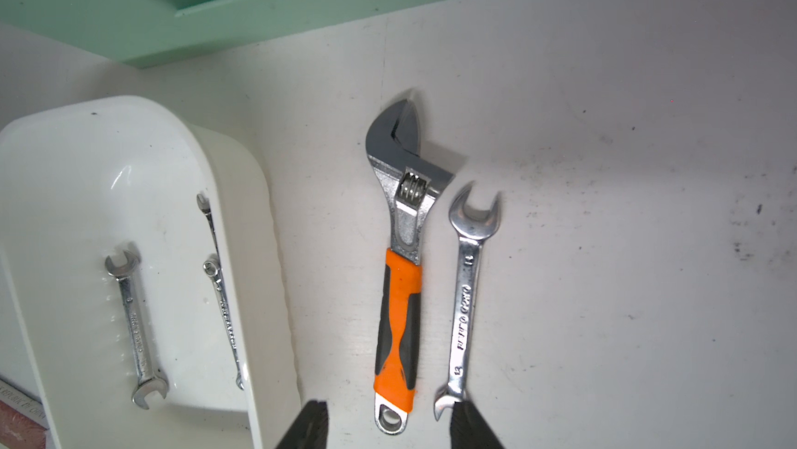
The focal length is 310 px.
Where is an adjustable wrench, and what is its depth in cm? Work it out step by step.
Location: (413, 179)
Endpoints: (406, 99), (416, 380)
Size in the image = √((416 − 406)² + (380 − 99)²) = 281 px
Physical size ≈ 16.1 cm
Distance = focal length × physical size ÷ size in the image = 310 × 16.1 ÷ 281 = 17.8 cm
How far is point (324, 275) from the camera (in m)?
0.214
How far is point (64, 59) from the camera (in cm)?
23.0
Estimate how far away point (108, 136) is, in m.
0.217
